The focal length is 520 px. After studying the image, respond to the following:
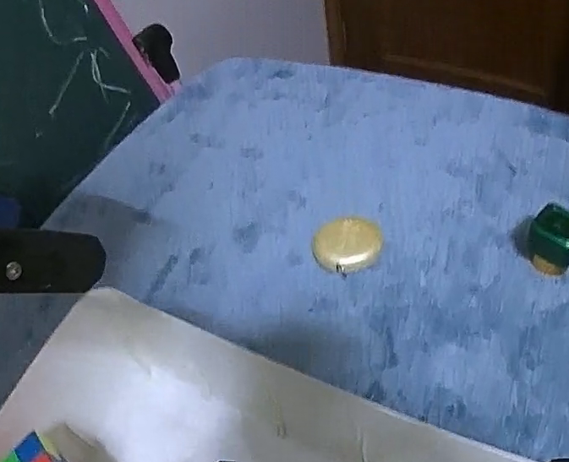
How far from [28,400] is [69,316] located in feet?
0.190

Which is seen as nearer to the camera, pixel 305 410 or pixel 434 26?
pixel 305 410

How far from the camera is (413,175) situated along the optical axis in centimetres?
45.6

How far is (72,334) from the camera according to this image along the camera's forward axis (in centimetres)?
30.5

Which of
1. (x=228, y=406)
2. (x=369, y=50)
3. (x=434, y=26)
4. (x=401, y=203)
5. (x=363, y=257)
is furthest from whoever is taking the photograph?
(x=369, y=50)

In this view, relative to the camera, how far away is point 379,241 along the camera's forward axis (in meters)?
0.390

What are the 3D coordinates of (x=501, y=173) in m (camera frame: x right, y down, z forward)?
(0.191, -0.057, 0.439)

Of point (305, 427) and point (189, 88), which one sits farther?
point (189, 88)

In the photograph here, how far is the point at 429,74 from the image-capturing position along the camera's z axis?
60.49 inches

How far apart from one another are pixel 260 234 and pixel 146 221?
4.74 inches

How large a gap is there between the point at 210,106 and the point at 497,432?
47.9 centimetres

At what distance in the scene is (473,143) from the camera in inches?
18.75

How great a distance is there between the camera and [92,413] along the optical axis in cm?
33.0

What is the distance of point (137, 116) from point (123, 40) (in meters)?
0.124

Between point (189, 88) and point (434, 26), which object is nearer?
point (189, 88)

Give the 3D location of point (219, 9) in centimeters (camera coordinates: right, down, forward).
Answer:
(-18.2, -55.4, 122.0)

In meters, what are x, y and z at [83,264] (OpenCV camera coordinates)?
(-0.065, 0.008, 0.160)

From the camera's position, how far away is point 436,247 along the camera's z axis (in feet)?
1.287

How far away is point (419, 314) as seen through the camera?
35.2 centimetres

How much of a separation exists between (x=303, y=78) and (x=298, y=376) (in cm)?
45.1

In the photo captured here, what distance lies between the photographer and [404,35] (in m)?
1.493

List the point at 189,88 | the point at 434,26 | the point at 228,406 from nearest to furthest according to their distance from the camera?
the point at 228,406
the point at 189,88
the point at 434,26

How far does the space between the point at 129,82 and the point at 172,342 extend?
1.874 feet
